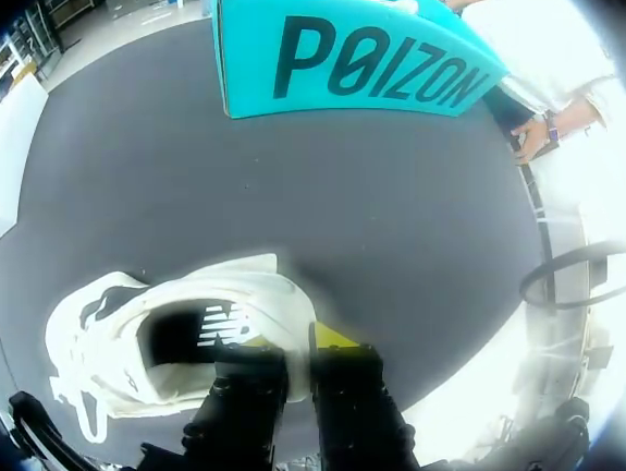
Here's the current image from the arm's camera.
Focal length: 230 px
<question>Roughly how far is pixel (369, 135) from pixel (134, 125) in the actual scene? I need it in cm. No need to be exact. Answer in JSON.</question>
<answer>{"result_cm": 30}</answer>
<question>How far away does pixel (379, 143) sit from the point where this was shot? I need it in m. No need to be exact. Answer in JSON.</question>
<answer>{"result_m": 0.27}</answer>
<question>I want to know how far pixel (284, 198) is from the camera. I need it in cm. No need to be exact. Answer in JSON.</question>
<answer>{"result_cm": 22}</answer>
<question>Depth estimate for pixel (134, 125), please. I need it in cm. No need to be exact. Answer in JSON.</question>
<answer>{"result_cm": 20}</answer>
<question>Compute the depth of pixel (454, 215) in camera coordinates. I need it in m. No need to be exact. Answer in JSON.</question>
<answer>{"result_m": 0.28}</answer>
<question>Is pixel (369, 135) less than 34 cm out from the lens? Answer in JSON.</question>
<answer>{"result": true}</answer>
